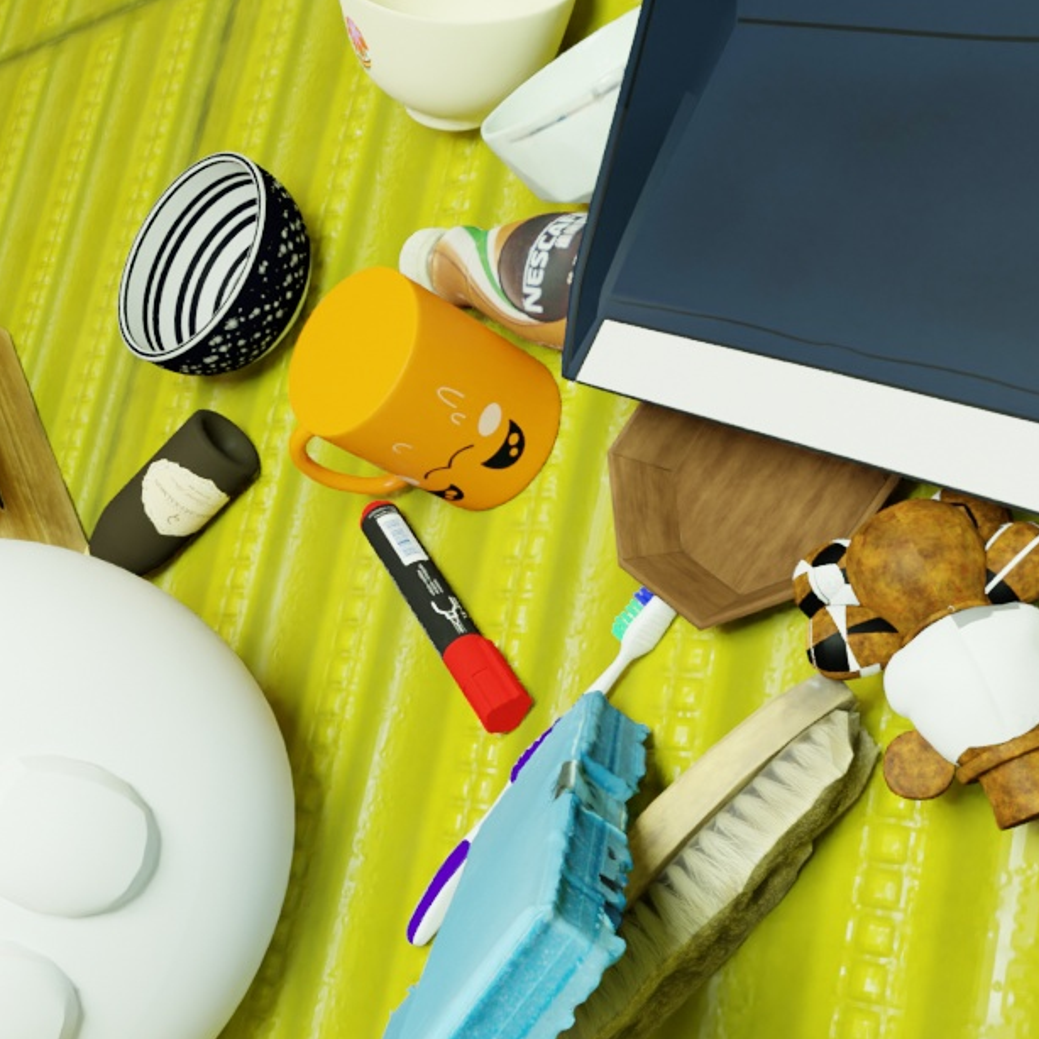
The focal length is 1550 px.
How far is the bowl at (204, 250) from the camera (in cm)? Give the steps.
Opposite edges: (217, 153), (217, 375)
Real size ~ 12.1 cm
Size in the image = 375 - 153 = 222 px
Distance from the camera = focal length * real size / size in the image = 1550 * 12.1 / 222 = 84.5 cm
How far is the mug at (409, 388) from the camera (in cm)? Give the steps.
Opposite edges: (289, 388), (559, 388)
Real size ~ 12.1 cm
Size in the image = 559 - 289 = 270 px
Distance from the camera = focal length * real size / size in the image = 1550 * 12.1 / 270 = 69.5 cm
